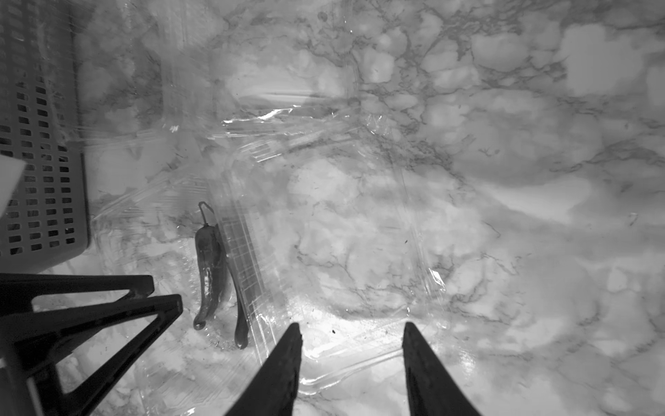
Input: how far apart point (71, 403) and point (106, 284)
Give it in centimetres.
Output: 7.6
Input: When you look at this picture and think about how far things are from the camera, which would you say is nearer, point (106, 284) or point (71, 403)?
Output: point (71, 403)
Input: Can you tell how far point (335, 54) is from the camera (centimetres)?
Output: 19.1
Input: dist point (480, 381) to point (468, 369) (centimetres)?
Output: 1.1
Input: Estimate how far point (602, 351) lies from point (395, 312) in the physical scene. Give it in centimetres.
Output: 13.8
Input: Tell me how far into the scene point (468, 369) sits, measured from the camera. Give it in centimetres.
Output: 17.8
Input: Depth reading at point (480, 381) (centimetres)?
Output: 17.6
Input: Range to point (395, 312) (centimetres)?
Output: 18.9
